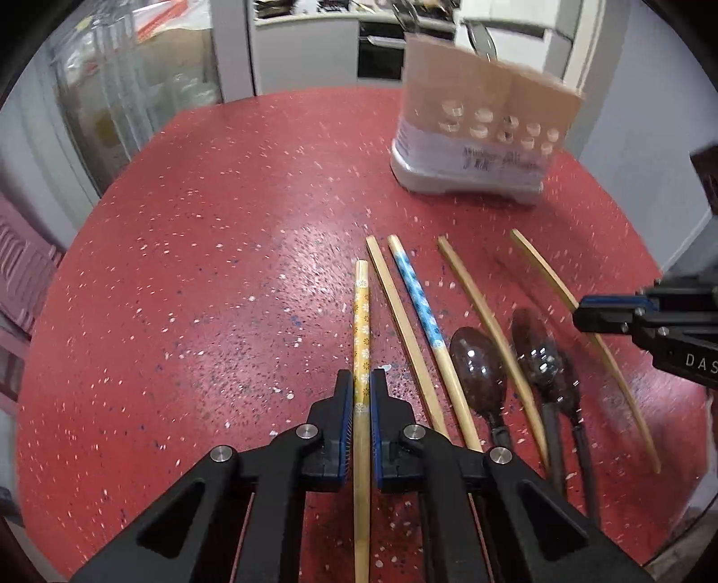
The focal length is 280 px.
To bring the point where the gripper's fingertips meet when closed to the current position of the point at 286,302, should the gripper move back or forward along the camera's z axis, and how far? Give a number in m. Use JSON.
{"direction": "forward", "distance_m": 0.029}

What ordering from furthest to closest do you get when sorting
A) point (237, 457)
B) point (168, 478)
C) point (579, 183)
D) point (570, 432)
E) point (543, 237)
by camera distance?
point (579, 183)
point (543, 237)
point (570, 432)
point (168, 478)
point (237, 457)

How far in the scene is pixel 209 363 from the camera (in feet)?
0.450

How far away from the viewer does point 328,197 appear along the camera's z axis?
211 mm

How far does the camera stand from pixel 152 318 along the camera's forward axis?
14.9 cm

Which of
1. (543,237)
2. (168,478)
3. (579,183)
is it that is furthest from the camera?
(579,183)

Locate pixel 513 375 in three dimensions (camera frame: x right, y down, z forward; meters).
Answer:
(0.085, 0.038, 0.135)

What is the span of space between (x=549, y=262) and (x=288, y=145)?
28.6 cm

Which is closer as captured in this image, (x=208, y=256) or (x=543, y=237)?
(x=208, y=256)

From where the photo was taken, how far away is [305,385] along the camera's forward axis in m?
0.135

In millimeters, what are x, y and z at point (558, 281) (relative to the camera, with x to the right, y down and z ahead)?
(131, -17, 151)

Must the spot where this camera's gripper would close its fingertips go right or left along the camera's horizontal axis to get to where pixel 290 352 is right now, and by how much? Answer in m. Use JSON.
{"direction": "left", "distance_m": 0.038}

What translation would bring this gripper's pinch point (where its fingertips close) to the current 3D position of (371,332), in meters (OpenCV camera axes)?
(0.005, -0.020, 0.021)

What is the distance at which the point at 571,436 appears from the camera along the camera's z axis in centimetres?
11.9

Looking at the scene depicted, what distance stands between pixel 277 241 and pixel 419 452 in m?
0.162

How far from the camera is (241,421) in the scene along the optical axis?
123mm

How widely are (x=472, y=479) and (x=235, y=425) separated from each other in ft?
0.370

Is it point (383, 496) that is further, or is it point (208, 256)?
point (208, 256)

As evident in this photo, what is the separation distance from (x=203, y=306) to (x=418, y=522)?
173 mm

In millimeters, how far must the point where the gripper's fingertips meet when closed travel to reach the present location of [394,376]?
19

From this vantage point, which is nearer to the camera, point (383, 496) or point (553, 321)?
point (383, 496)

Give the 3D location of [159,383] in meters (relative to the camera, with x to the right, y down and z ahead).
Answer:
(-0.120, 0.045, 0.128)

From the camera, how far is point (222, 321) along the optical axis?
0.150 m

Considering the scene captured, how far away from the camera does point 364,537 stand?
9.0 centimetres

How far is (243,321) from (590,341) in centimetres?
23.8

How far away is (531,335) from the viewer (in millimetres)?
141

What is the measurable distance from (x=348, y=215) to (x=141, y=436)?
207 millimetres
